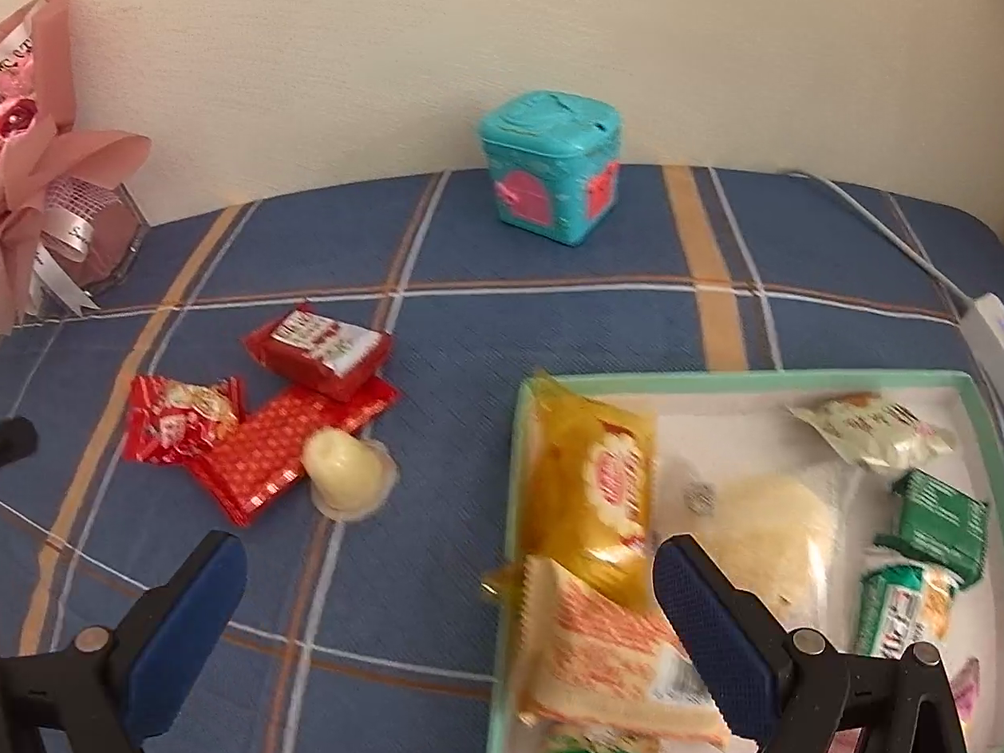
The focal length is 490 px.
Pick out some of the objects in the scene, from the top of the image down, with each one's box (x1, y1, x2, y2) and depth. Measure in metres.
teal plastic container: [479, 91, 621, 246], 0.266 m
red snack package: [243, 302, 393, 402], 0.265 m
yellow snack package: [517, 374, 655, 612], 0.170 m
red snack package: [123, 375, 243, 464], 0.254 m
red snack package: [185, 376, 399, 526], 0.253 m
beige candy wrapper: [517, 556, 729, 747], 0.137 m

